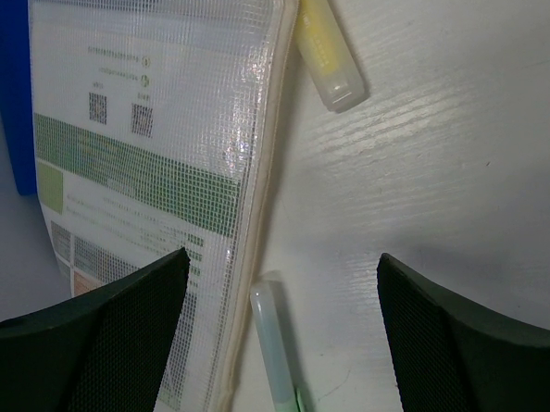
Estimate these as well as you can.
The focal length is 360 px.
fingertips to the yellow highlighter at (328, 58) along approach axis (meters): 0.098
distance from camera to the green highlighter at (287, 399) (meters): 0.223
the yellow highlighter at (328, 58) lateral side: right
